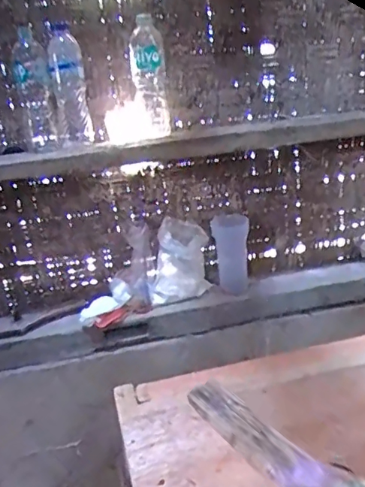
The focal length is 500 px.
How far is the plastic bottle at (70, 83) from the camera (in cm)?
96.8
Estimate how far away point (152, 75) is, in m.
0.973
